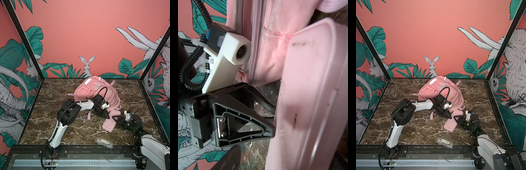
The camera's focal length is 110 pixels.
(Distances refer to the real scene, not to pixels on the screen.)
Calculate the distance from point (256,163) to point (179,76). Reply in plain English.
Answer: The real-world distance between point (256,163) and point (179,76) is approximately 258mm.
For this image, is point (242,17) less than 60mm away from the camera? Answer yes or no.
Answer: no
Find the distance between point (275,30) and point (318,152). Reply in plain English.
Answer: Point (275,30) and point (318,152) sit about 109mm from each other.
